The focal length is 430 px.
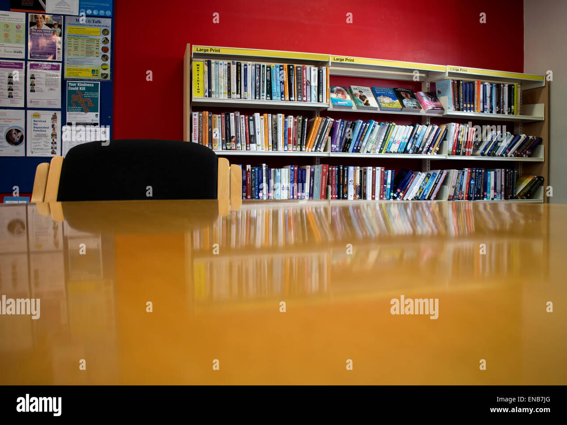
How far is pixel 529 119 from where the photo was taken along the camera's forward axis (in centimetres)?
399

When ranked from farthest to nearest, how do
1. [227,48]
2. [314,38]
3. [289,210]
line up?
[314,38] → [227,48] → [289,210]

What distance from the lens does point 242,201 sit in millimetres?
939

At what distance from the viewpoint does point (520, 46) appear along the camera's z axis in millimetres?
4286

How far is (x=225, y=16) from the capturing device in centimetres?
352

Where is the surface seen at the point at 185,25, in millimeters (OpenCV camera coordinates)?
(-781, -1494, 3447)

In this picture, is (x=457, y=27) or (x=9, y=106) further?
(x=457, y=27)

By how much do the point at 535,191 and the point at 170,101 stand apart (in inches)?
133

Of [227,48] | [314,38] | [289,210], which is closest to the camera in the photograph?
[289,210]

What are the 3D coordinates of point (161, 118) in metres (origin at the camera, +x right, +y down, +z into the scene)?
(-0.96, -0.74, 3.39)

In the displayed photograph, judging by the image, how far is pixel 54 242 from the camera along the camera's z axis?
0.23 meters

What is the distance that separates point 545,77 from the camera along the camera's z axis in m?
3.98

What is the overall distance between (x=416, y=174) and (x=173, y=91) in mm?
2103

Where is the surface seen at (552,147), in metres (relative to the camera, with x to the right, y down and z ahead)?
(2.48, -0.60, 3.98)

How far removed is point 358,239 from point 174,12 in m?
3.67

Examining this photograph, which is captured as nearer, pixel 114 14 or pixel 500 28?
pixel 114 14

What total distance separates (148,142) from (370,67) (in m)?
2.57

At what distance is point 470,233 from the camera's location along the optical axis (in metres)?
0.27

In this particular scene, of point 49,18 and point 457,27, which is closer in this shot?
point 49,18

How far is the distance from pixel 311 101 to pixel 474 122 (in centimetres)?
174

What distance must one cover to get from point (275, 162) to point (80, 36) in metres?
1.76

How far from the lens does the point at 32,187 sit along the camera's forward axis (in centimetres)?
322

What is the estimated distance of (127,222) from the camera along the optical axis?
1.11 ft
